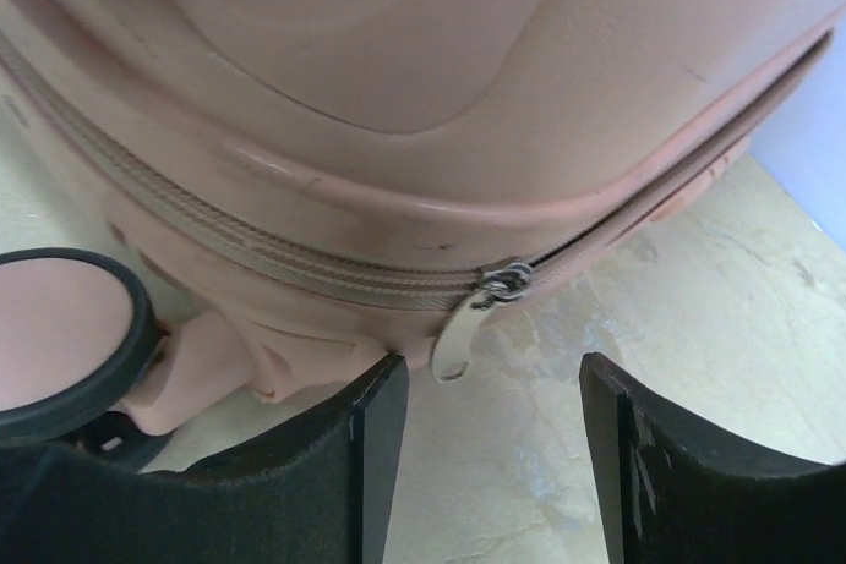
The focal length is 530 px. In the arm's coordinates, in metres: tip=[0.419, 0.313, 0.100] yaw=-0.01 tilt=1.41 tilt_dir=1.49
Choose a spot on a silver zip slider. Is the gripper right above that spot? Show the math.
Silver zip slider: at (503, 288)
Spot straight below the gripper: (405, 446)
Offset right in the image ≈ -0.017 m (measured parallel to the ground, though from here the point appears right of the landing spot)
Offset up in the image ≈ 0.000 m
Image right, in the arm's axes = (cos(yaw), sin(yaw)) = (cos(-0.01), sin(-0.01)) = (1.000, -0.010)
Image up, in the arm's axes = (-sin(yaw), cos(yaw)) = (0.010, 1.000)
Move = offset right · image right + offset up · image up = -0.017 · (1.000, -0.010) + 0.000 · (0.010, 1.000) = (-0.017, 0.000) m
New position = tip + move = (0.419, 0.313) + (-0.017, 0.000) = (0.402, 0.313) m
Distance to move = √((-0.017)² + 0.000²) = 0.017 m
Lined up (within 0.02 m)? 0.017 < 0.02, so yes
